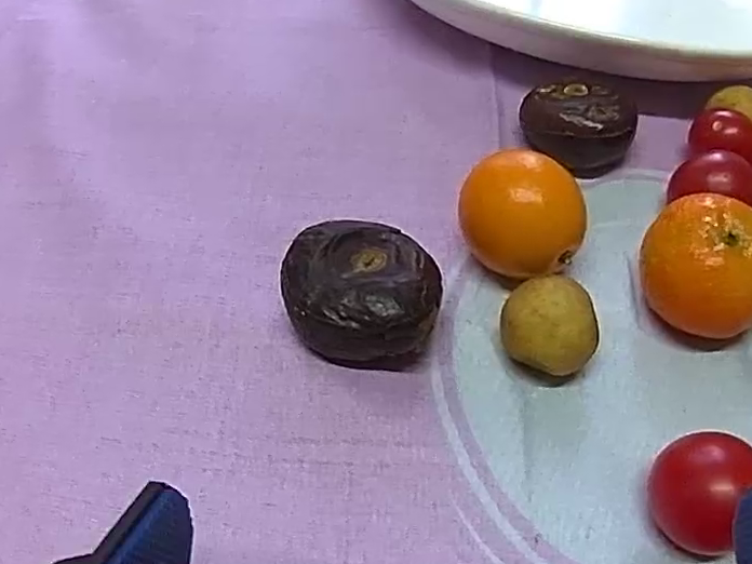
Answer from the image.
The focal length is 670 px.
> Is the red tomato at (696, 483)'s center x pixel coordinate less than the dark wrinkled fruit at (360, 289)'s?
No
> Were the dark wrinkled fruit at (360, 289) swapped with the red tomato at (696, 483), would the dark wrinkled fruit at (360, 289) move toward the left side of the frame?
No
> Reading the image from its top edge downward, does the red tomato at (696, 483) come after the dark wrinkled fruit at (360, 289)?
Yes
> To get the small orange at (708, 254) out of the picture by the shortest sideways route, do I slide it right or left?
Right
